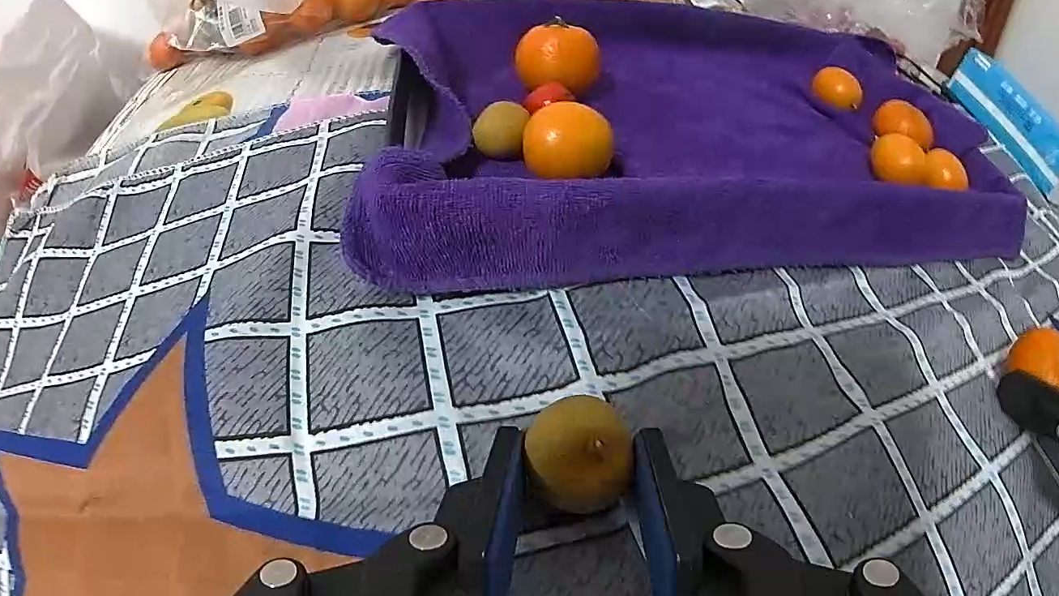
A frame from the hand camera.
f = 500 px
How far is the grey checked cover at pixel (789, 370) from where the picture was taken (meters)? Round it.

around 0.15 m

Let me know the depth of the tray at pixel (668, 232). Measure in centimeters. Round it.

around 15 cm

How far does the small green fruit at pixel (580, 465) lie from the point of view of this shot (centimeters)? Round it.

around 11 cm

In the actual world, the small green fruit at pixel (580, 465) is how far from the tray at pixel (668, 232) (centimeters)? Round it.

around 8 cm

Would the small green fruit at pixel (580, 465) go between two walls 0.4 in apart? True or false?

false

